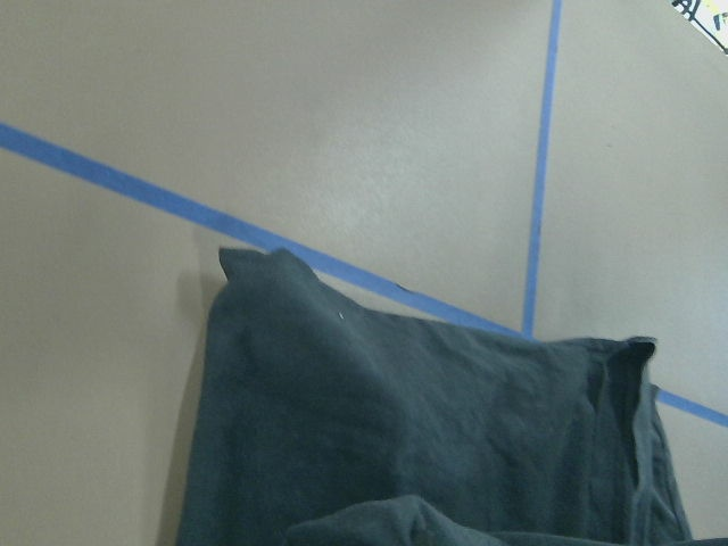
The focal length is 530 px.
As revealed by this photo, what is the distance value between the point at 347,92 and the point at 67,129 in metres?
0.150

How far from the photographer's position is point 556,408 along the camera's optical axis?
0.329 metres

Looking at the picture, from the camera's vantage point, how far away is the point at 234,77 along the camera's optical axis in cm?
27.4

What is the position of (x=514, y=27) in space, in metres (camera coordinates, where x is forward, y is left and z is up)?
(0.401, -0.114, 0.188)

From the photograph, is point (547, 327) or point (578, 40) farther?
point (578, 40)

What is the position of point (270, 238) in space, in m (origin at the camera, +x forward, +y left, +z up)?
(0.267, 0.048, 0.019)

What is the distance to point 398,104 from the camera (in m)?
0.328

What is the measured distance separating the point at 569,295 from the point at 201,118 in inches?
10.63

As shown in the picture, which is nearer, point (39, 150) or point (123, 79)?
point (39, 150)

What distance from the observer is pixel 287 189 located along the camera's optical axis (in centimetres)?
27.8

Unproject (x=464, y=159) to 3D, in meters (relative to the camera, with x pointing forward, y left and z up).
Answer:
(0.348, -0.066, 0.077)

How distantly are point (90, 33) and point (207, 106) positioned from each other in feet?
0.192

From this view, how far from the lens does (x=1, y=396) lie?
0.200 metres

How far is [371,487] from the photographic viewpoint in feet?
0.852

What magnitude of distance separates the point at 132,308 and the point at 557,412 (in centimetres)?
25.2

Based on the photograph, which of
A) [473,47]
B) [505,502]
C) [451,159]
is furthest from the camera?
[473,47]

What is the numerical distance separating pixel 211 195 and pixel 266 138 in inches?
1.79

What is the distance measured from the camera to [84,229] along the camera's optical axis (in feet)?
0.739

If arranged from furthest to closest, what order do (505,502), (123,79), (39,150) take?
(505,502) → (123,79) → (39,150)

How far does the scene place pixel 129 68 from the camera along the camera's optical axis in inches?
9.72

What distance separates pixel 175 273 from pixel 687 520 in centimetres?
41.8

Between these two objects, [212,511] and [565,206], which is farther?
[565,206]

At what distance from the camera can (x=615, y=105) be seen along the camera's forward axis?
1.489ft
